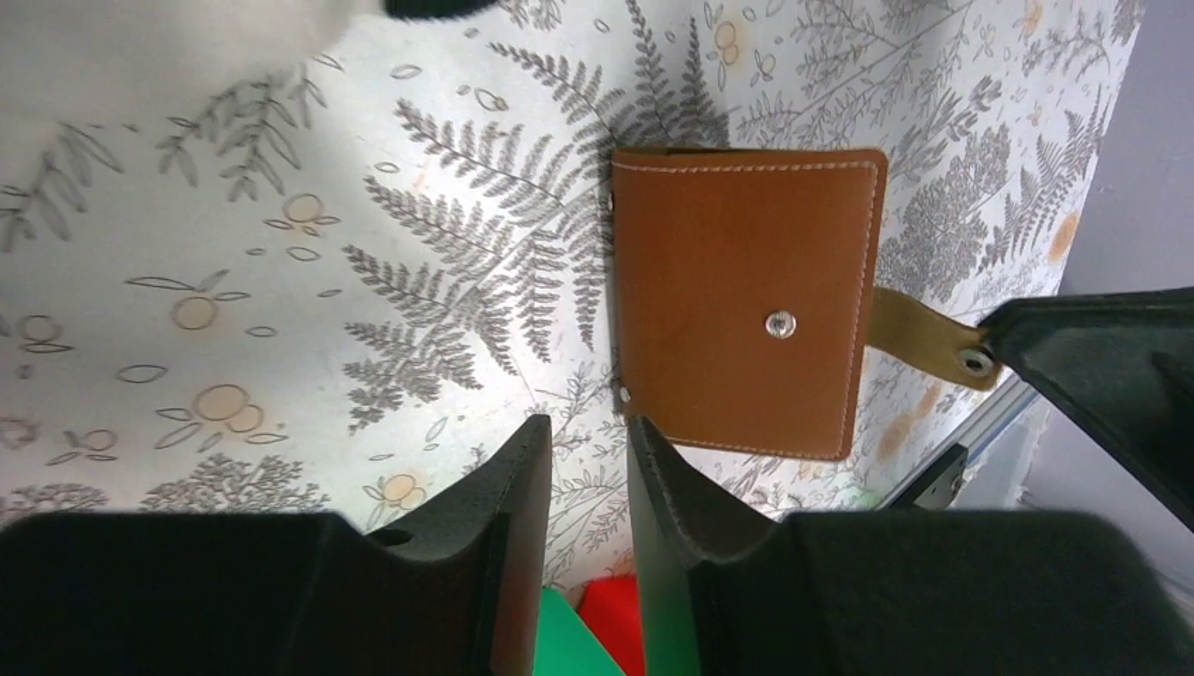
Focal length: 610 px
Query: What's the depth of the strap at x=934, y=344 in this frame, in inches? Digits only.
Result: 6.8
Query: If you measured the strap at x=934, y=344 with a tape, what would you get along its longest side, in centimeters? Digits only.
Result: 3.8
